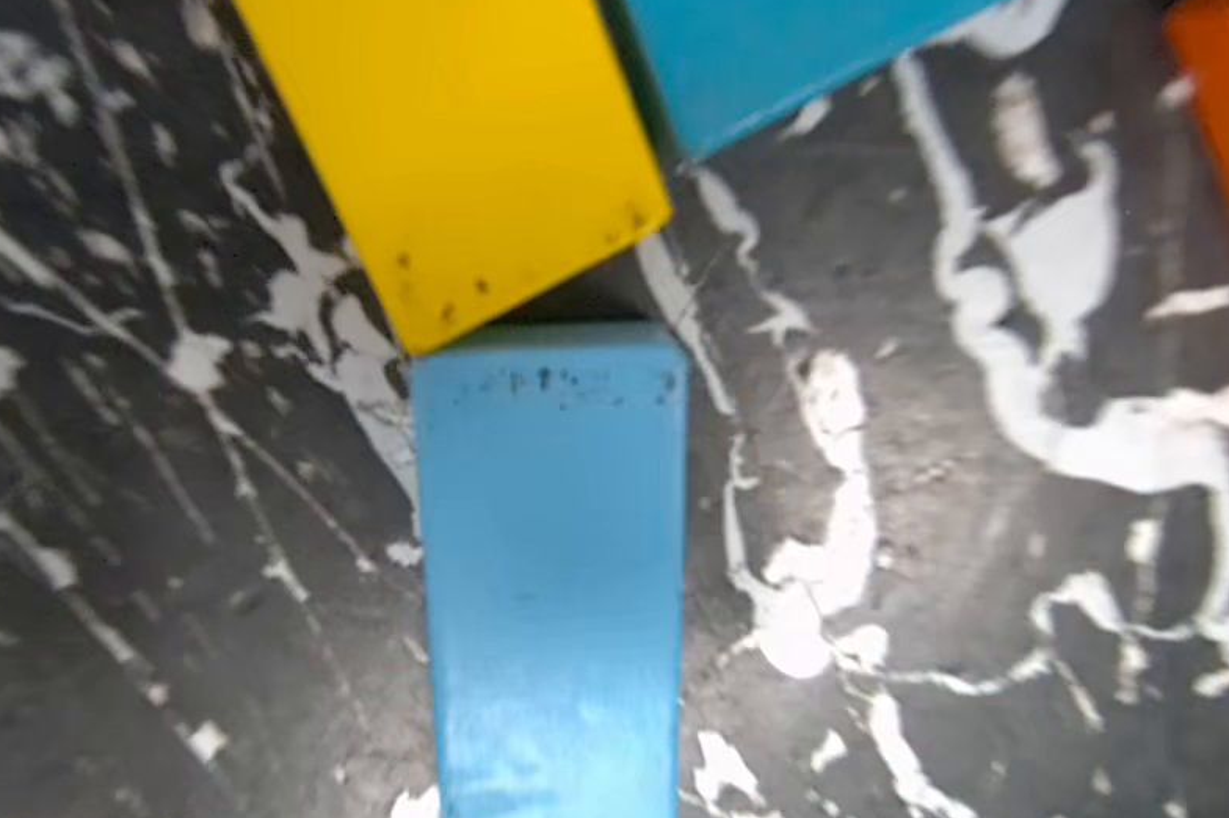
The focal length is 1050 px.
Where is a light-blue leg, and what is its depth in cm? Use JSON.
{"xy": [557, 698], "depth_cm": 12.1}
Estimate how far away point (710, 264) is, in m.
0.122
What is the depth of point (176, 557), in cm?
12.5
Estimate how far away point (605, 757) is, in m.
0.125
